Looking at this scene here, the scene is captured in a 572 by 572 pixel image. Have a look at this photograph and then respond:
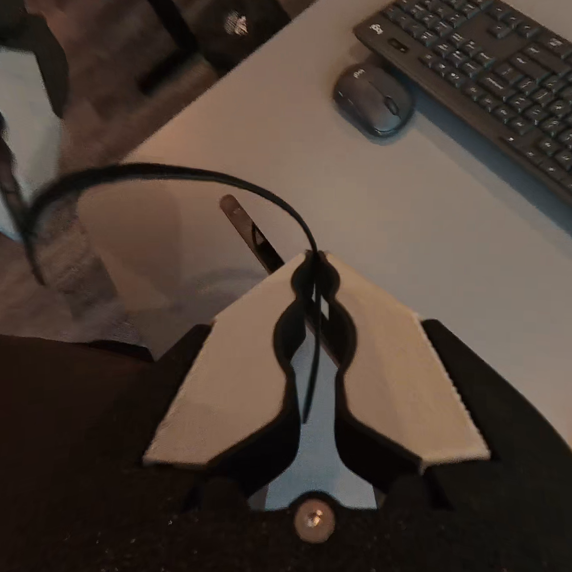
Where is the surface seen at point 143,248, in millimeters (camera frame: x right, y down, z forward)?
(-172, -45, 458)

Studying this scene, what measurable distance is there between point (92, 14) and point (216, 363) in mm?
2535

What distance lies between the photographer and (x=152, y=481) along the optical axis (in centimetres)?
6.2

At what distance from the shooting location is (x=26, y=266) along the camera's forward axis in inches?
63.45

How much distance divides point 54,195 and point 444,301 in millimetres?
302

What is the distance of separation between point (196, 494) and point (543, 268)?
353mm

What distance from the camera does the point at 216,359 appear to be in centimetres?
8.7

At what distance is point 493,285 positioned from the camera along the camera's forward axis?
316 millimetres

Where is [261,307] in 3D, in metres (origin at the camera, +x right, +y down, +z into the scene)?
(-0.006, 0.006, 0.103)

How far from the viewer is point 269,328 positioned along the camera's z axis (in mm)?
95

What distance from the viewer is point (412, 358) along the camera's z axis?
8.3 centimetres

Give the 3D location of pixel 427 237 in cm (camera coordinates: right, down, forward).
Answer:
(14.3, -4.8, 34.8)

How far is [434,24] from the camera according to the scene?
0.38 metres

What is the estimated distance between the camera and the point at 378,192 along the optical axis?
14.90 inches

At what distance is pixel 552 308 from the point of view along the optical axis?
0.968 feet
